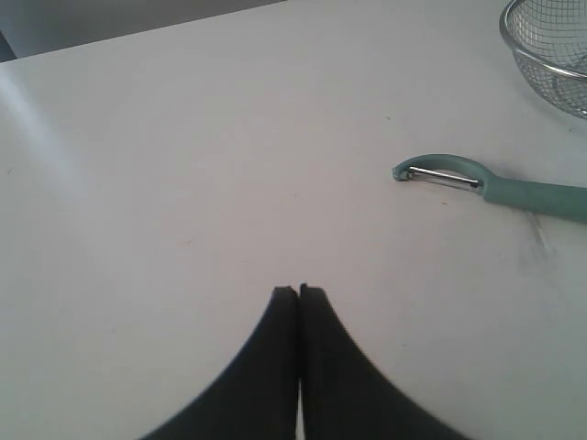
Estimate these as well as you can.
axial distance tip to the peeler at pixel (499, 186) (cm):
18.0
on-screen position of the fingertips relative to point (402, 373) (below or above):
above
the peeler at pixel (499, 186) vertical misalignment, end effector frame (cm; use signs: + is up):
-2.4
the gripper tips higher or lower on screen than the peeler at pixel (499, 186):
lower
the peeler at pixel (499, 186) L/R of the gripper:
right
